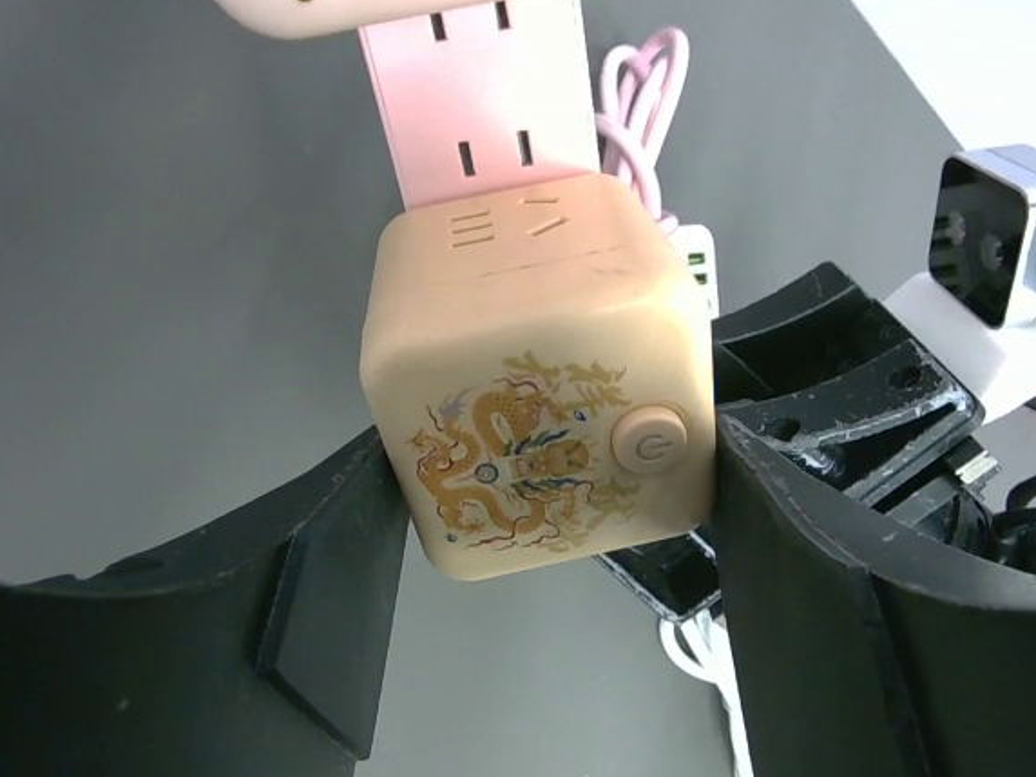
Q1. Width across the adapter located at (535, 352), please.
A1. Close to 5.7 cm.

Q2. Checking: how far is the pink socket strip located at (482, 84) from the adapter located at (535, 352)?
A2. Close to 6.0 cm.

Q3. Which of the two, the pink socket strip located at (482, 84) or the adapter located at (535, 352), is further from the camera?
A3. Probably the pink socket strip.

